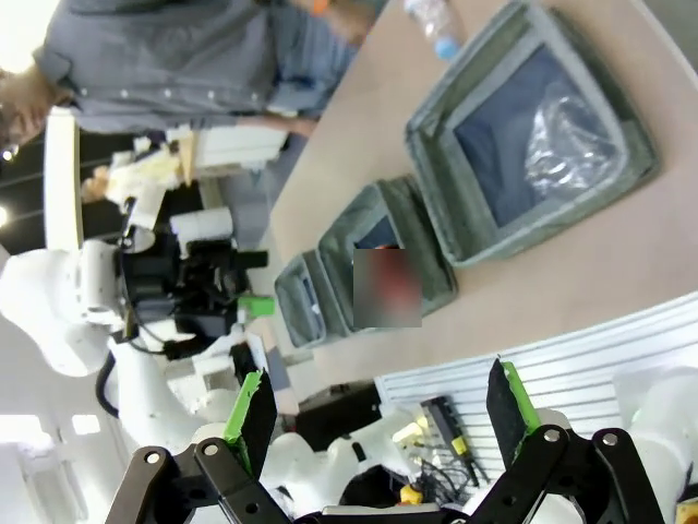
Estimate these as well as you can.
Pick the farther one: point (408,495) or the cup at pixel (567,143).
Comparing how far point (408,495) and the cup at pixel (567,143) are from the camera, the farther is point (408,495).
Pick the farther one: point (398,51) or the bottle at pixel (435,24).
Comparing how far point (398,51) and the bottle at pixel (435,24) are from the camera, the farther is point (398,51).
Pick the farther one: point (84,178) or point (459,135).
Comparing how far point (84,178) and point (459,135) are from the camera, the farther is point (84,178).
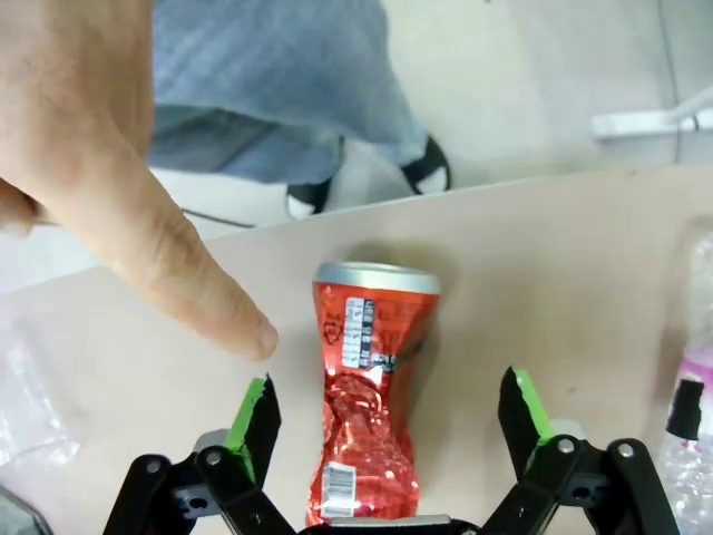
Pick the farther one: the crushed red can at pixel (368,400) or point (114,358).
Comparing how far the crushed red can at pixel (368,400) and point (114,358) are from the camera, the farther is point (114,358).
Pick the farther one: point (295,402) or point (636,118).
Comparing how far point (295,402) and point (636,118) are from the camera, the farther is point (636,118).
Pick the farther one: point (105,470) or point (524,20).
Comparing how far point (105,470) and point (524,20) are from the camera, the farther is point (524,20).
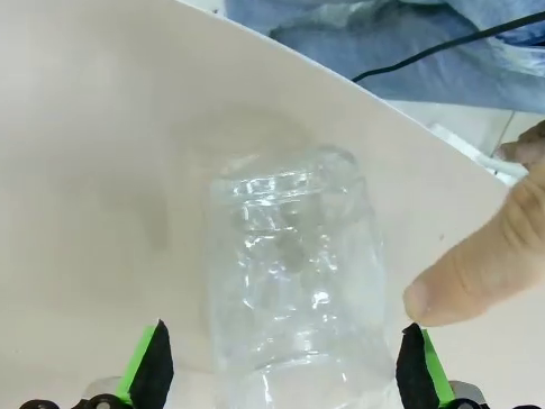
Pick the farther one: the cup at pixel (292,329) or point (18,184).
Comparing how far the cup at pixel (292,329) and point (18,184) are from the camera, the farther is the cup at pixel (292,329).
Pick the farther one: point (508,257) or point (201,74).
Comparing how far point (508,257) and point (201,74) are from the camera, the farther is point (201,74).
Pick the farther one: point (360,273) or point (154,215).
Comparing how far point (360,273) and point (154,215) are from the camera, the farther is point (360,273).
